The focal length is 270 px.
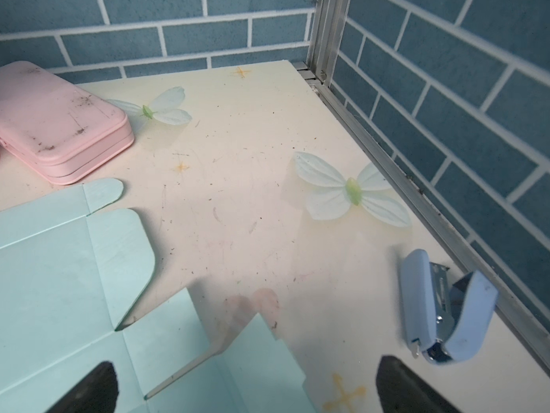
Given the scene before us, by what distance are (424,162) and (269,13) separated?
0.936ft

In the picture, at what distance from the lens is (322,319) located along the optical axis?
17.2 centimetres

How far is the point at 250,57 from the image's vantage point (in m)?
0.429

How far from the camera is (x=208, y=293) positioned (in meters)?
0.173

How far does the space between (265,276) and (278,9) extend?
376 millimetres

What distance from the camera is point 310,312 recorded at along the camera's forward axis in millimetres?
175

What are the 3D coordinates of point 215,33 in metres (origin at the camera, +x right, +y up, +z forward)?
(-0.088, 0.231, 0.387)

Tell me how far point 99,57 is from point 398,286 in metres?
0.433

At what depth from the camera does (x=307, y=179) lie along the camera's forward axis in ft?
0.844

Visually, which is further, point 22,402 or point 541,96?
point 541,96

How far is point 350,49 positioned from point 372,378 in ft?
1.313

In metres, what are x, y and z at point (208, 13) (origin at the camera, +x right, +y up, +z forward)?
(-0.092, 0.244, 0.367)

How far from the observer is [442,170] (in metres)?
0.303

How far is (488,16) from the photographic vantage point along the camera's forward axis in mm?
245

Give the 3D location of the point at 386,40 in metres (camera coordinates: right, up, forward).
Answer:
(0.130, 0.185, 0.349)

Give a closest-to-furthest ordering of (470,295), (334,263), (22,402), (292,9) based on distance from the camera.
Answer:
(22,402)
(470,295)
(334,263)
(292,9)

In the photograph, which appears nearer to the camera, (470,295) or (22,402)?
(22,402)

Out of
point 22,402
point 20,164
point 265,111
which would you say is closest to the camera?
point 22,402

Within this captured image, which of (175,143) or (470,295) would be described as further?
(175,143)

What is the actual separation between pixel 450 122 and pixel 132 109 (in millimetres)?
341

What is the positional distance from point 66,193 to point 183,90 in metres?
0.194

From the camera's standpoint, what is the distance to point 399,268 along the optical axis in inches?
8.12

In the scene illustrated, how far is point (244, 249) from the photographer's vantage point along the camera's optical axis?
0.199 meters
